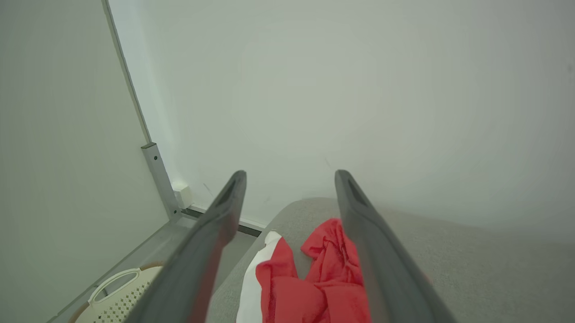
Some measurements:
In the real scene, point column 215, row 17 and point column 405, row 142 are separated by 54.6cm, point to point.
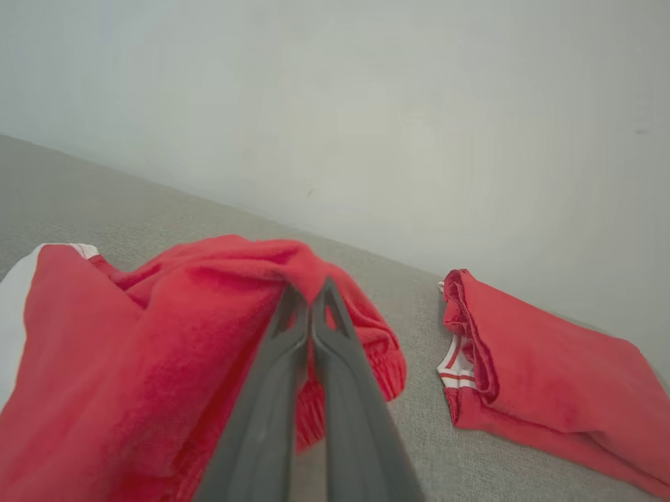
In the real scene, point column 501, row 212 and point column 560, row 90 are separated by 15.9cm, point to point.
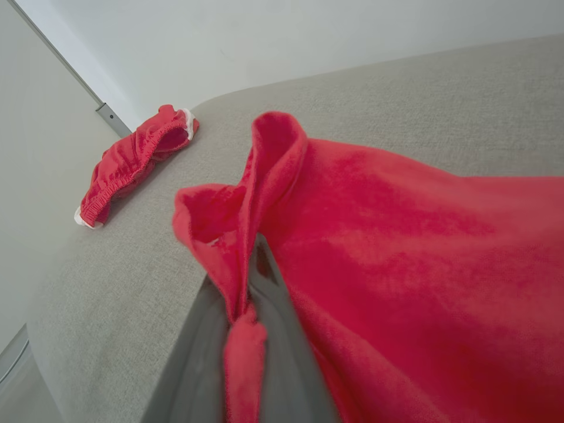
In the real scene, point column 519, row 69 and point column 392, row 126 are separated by 8.9cm, point to point.
